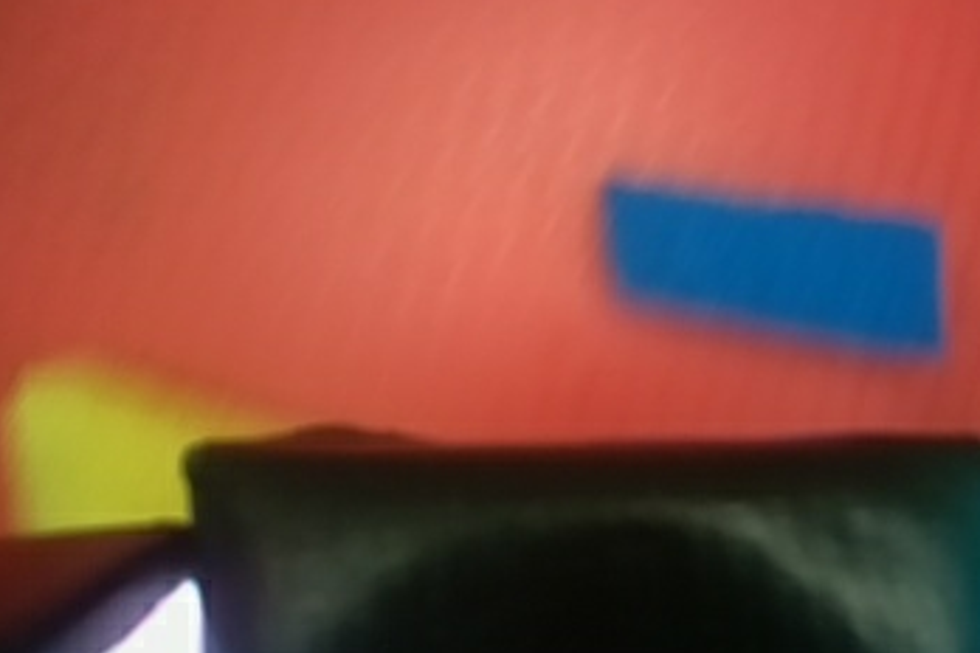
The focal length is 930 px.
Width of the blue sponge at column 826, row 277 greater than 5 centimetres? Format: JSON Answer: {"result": false}
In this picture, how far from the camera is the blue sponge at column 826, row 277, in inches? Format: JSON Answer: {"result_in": 7.2}
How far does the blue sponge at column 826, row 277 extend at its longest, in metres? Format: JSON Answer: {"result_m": 0.067}
